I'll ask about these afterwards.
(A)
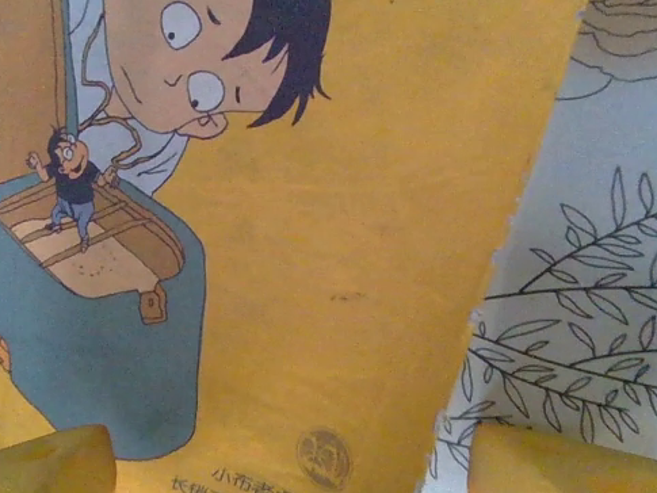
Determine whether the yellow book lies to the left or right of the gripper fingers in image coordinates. Left
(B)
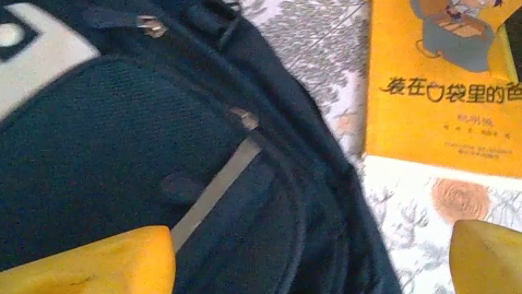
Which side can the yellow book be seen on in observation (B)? Right
